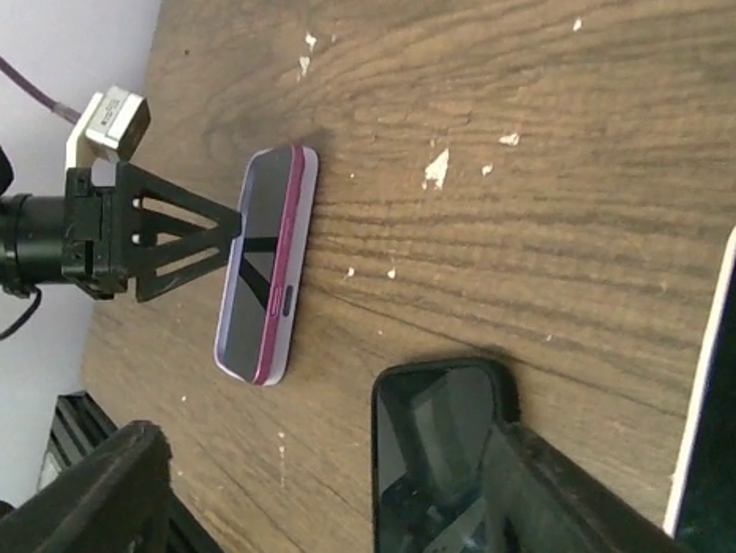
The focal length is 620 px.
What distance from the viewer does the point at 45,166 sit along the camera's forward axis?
68.8 centimetres

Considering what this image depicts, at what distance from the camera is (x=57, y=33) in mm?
670

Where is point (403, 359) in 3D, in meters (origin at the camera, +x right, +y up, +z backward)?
(0.017, -0.040, -0.307)

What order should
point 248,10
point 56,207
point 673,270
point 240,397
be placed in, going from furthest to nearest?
1. point 248,10
2. point 240,397
3. point 56,207
4. point 673,270

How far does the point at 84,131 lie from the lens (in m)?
0.368

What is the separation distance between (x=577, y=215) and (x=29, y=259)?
11.72 inches

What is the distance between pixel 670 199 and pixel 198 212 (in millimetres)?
253

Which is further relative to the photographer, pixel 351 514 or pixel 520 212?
pixel 351 514

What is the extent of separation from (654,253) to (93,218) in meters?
0.281

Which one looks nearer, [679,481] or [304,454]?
[679,481]

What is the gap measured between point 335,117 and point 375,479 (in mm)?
213

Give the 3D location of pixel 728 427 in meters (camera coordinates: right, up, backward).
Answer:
(0.103, -0.043, -0.186)

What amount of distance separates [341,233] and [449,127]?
0.297ft

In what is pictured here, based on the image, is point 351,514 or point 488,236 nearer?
point 488,236

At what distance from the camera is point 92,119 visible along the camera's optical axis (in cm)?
37.0

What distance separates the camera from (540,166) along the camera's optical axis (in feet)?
0.858

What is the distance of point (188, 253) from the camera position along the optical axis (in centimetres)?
36.2

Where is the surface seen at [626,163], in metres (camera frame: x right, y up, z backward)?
(0.095, 0.042, -0.234)

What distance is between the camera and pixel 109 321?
63.7 cm

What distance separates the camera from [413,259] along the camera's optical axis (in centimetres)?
31.1

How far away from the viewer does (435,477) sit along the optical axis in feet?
0.877

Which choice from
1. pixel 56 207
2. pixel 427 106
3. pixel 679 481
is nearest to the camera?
pixel 679 481

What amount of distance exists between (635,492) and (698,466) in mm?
30
